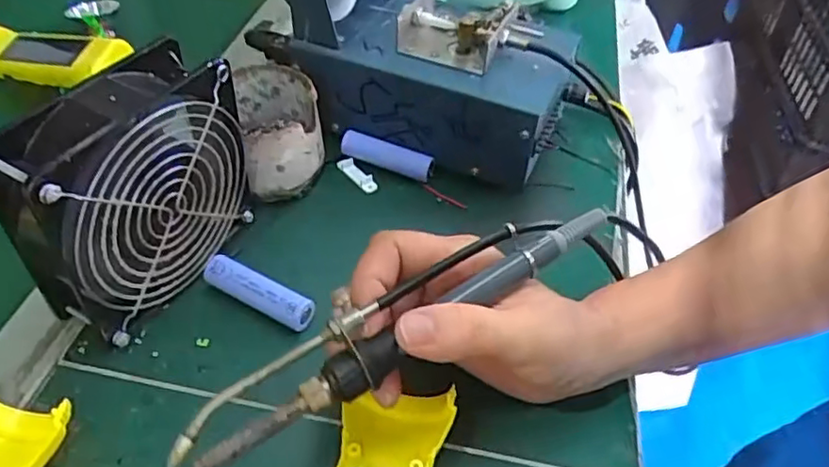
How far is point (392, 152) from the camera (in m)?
0.428
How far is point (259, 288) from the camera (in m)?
0.342
